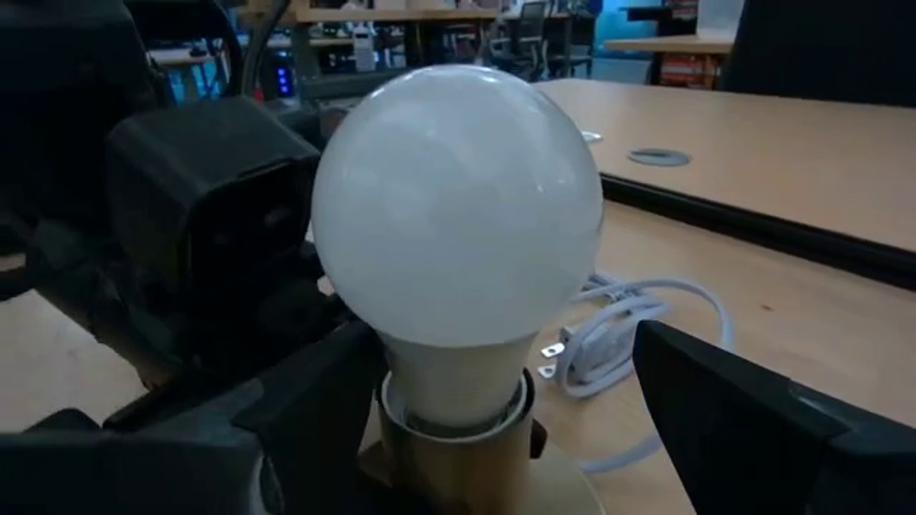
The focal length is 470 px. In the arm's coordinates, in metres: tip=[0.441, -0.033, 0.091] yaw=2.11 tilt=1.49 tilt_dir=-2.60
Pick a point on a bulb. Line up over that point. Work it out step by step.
Bulb: at (455, 199)
Going straight down, the gripper lands at: (506, 337)
Offset right in the picture ≈ -0.009 m
Offset up in the picture ≈ -0.019 m, ignoring height (the point only appears above the landing spot because of the viewpoint)
Picture right, in the arm's axes = (cos(yaw), sin(yaw)) = (cos(2.11), sin(2.11)) = (-0.513, 0.858)
Picture up, in the arm's axes = (-sin(yaw), cos(yaw)) = (-0.858, -0.513)
Move = offset right · picture right + offset up · picture up = -0.009 · (-0.513, 0.858) + (-0.019) · (-0.858, -0.513) = (0.021, 0.002) m
Target = tip + move = (0.441, -0.033) + (0.021, 0.002) = (0.462, -0.031) m
Length of the move = √(0.021² + 0.002²) = 0.021 m
Already lined up (within 0.02 m)? 0.021 ≥ 0.02, so no
